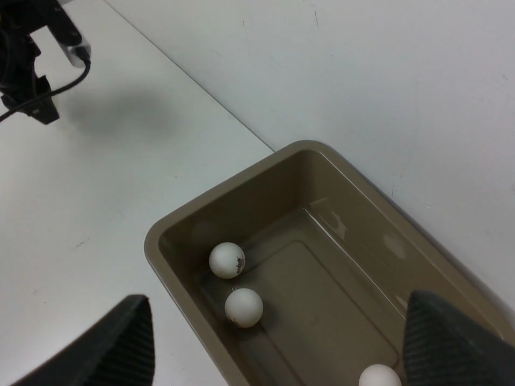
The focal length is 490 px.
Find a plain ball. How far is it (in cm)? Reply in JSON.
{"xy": [243, 302], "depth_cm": 49.2}
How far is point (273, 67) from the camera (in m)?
0.544
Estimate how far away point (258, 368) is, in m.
0.502
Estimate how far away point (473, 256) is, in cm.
46.8
